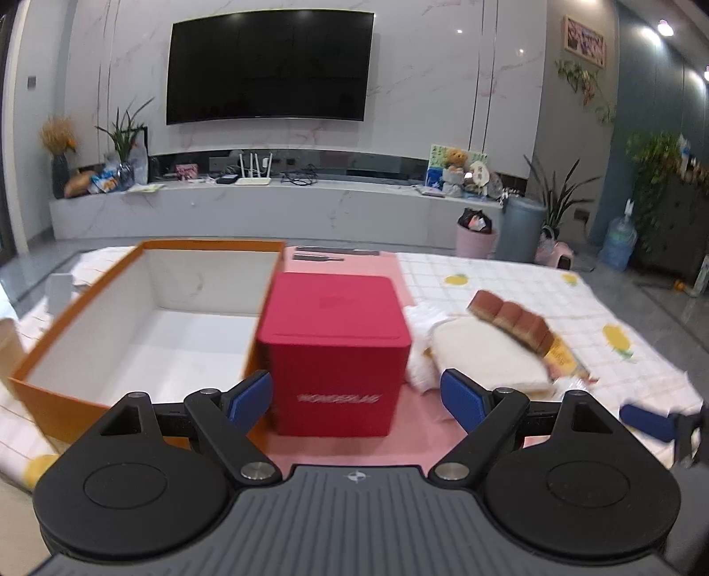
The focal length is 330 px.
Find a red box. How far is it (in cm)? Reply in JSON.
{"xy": [336, 354], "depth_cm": 24.3}
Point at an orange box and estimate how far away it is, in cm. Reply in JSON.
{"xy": [132, 319], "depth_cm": 37.3}
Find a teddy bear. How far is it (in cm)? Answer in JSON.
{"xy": [456, 161], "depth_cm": 182.3}
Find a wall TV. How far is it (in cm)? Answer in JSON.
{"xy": [268, 66], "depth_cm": 148.0}
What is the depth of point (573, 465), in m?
0.054
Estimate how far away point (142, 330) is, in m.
0.398
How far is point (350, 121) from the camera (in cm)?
177.2
